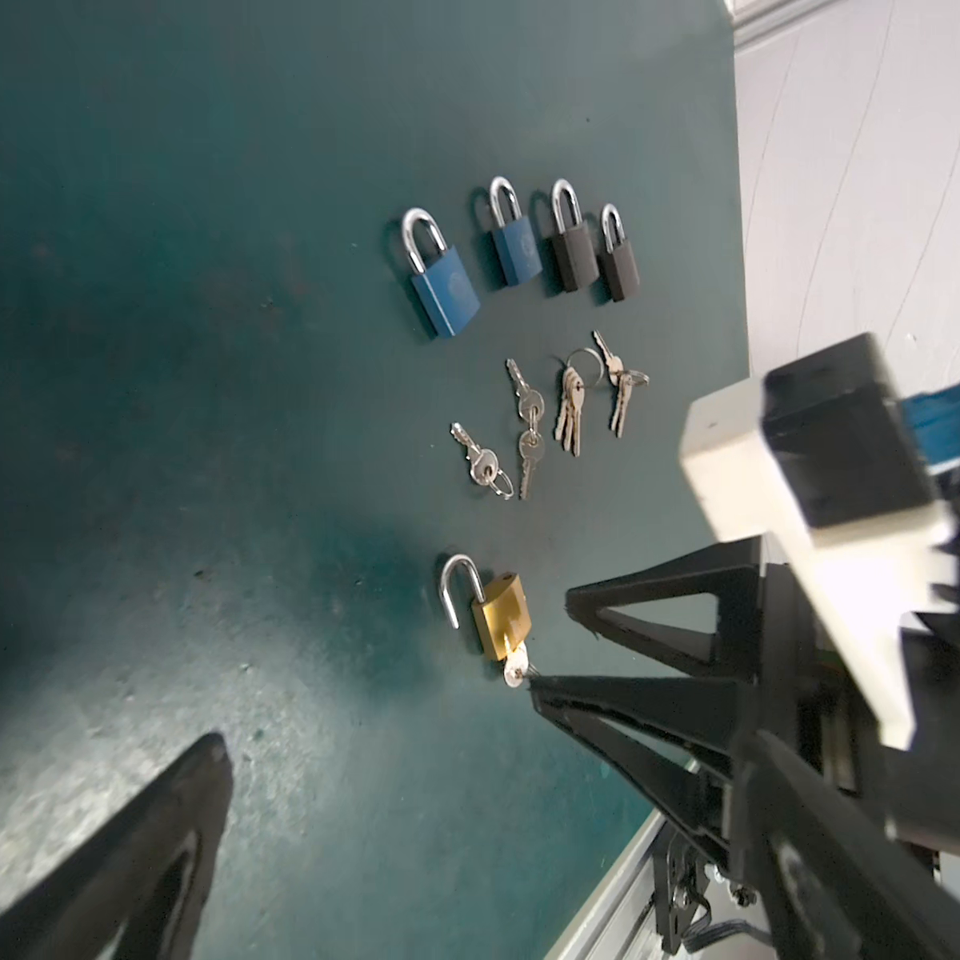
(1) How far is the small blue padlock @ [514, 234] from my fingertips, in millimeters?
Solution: The gap between the jaw tips and the small blue padlock @ [514, 234] is about 203 mm.
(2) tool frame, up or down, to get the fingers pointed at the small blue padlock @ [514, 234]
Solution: In the end effector's frame, the vertical direction toward the small blue padlock @ [514, 234] is up.
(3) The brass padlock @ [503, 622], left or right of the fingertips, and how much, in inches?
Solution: I need to move sideways to line up with the brass padlock @ [503, 622], and the move is 0.5 in right.
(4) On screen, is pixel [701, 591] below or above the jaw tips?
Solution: Pixel [701, 591] appears above the jaw tips in the photo.
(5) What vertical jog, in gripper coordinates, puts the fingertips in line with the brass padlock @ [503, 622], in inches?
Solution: The TCP, moving up or down in the gripper's own frame to center on the brass padlock @ [503, 622], needs to go 2.6 in down.
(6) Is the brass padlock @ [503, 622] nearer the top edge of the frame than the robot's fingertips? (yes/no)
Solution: Yes.
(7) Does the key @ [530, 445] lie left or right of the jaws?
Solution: To grasp the key @ [530, 445], the jaws have to slide right.
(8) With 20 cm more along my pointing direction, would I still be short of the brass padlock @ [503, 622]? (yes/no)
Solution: No.
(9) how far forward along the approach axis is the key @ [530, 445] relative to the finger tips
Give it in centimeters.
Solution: The remaining forward travel before the fingers are even with the key @ [530, 445] is 17.1 cm.
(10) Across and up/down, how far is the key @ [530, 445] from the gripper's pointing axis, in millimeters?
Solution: The in-plane displacement from the gripper axis to the key @ [530, 445] amounts to 26 mm right and 21 mm down.
